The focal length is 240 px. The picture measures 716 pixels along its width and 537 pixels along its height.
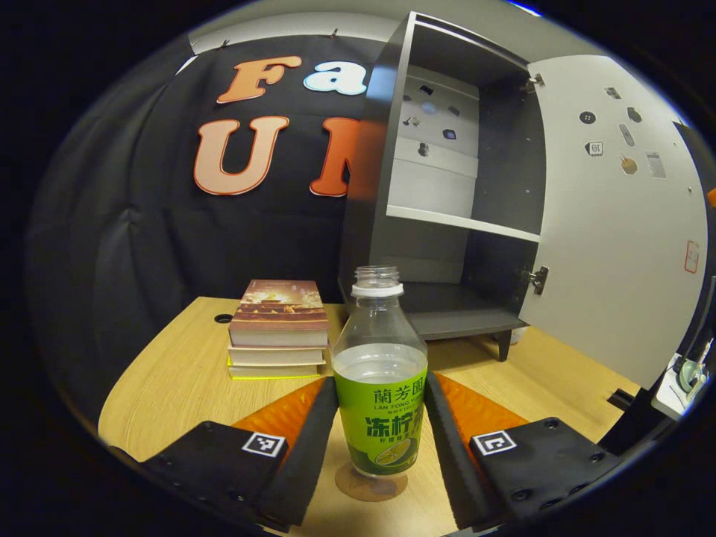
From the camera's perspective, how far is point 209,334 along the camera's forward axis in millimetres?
476

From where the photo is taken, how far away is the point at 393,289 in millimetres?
128

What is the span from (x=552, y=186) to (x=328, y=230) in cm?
62.2

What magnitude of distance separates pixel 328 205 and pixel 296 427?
0.700 meters

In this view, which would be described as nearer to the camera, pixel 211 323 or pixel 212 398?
pixel 212 398

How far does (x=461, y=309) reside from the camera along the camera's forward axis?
0.445 metres

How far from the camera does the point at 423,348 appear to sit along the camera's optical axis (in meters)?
0.126

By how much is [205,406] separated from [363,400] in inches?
13.36

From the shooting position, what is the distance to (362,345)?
122mm

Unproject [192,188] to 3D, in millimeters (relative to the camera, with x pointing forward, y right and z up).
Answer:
(629, -576, 310)

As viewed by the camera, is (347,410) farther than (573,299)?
No

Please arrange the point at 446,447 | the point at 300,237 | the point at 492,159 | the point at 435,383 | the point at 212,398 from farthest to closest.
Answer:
the point at 300,237
the point at 492,159
the point at 212,398
the point at 435,383
the point at 446,447

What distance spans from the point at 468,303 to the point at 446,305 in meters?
0.064

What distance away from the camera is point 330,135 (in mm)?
648

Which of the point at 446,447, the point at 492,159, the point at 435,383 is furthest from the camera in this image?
the point at 492,159

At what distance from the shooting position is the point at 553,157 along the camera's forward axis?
321 millimetres

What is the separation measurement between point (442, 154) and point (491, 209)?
0.720 ft

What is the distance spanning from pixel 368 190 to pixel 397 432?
1.163 ft

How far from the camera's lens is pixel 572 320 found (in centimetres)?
28.1

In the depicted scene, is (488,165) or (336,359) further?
(488,165)

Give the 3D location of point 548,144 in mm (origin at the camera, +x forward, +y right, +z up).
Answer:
(324, 406, 316)

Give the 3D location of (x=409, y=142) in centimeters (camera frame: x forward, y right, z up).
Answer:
(54.1, 12.7, 38.2)

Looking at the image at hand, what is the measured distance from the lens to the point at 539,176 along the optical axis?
371mm
